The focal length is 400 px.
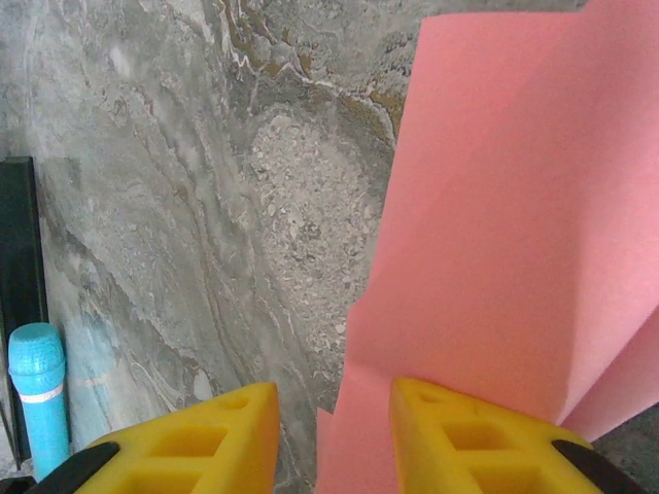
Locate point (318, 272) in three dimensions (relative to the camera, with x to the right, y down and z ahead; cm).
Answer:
(-0.4, 0.7, 12.1)

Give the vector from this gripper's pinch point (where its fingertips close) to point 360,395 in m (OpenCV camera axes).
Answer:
(0.007, 0.005, 0.016)

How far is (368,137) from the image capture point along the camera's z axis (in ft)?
0.335

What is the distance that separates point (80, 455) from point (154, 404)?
196 millimetres

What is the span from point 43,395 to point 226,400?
1.405 ft

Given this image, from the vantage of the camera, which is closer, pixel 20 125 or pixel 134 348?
pixel 134 348

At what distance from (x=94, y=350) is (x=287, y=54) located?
1.015 ft

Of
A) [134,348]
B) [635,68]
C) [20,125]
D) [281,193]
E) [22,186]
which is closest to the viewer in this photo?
[635,68]

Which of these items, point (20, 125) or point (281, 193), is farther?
point (20, 125)

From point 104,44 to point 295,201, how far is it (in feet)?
0.630

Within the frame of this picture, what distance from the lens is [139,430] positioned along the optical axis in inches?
2.70

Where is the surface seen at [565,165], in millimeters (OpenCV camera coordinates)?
(41, -14, 69)

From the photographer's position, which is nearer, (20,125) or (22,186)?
(22,186)

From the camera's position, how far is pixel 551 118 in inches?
2.75

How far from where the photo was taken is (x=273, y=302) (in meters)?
0.139

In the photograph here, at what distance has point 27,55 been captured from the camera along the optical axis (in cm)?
38.8

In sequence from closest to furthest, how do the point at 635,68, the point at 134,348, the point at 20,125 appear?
the point at 635,68 < the point at 134,348 < the point at 20,125

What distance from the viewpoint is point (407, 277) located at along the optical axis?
0.310 feet

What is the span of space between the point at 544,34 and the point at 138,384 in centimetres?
27.4

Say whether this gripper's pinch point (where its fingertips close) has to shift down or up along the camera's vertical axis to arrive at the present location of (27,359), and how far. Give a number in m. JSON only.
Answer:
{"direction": "down", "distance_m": 0.071}

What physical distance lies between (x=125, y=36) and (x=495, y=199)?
21.7 cm

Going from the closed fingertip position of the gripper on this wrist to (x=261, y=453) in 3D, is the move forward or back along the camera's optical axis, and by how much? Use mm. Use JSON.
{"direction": "back", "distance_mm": 18}

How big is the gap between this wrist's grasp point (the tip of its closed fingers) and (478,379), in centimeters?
3.2

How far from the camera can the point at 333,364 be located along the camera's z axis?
121 mm

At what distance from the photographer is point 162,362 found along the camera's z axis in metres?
0.221

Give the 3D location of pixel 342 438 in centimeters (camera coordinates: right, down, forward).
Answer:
(0.3, 5.6, 11.8)

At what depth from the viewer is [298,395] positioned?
0.443 ft
